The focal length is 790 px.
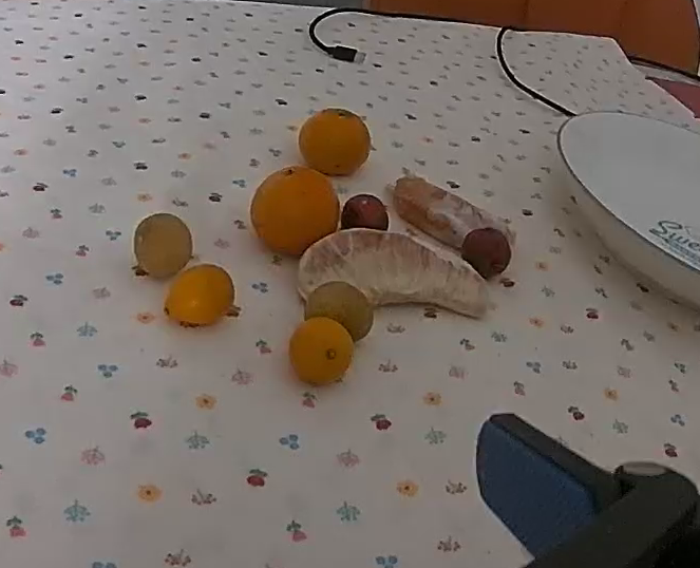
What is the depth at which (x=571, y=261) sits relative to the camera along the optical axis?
0.414 meters

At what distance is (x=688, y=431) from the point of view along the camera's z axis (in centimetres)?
32.8

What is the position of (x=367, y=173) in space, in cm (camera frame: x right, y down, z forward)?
(1.1, -6.3, 44.8)

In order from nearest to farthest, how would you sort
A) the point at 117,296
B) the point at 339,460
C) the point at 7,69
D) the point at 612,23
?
the point at 339,460, the point at 117,296, the point at 7,69, the point at 612,23

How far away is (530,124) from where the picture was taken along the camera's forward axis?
557 millimetres

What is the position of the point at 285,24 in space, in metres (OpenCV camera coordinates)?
(-0.050, -0.212, 0.620)

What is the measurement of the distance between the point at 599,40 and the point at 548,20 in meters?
0.207

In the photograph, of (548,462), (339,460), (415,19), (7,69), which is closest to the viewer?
(548,462)

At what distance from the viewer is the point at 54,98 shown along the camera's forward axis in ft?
1.465

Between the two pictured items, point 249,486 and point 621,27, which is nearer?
point 249,486

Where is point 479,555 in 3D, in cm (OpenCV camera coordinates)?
(4.6, 9.2, 25.5)

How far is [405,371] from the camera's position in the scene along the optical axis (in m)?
0.321

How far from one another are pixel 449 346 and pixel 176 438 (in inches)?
5.01

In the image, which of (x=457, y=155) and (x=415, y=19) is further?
(x=415, y=19)

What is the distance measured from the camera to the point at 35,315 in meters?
0.297

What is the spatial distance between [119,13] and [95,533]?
469mm

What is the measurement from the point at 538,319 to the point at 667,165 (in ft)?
0.718

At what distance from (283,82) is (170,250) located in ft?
0.762

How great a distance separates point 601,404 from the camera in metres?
0.331

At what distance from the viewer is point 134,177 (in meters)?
0.392

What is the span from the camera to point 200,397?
0.936 ft

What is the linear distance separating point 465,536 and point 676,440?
0.399 ft

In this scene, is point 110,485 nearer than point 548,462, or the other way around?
point 548,462
